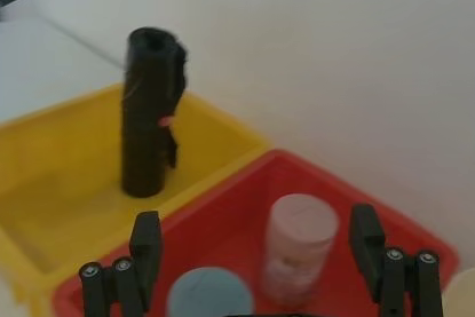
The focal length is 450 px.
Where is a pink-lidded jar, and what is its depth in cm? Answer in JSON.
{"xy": [302, 222], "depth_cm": 32.7}
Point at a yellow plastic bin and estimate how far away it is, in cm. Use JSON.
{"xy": [28, 185], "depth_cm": 42.7}
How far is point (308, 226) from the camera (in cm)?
32.4
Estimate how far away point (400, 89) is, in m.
0.40
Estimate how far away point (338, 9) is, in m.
0.41
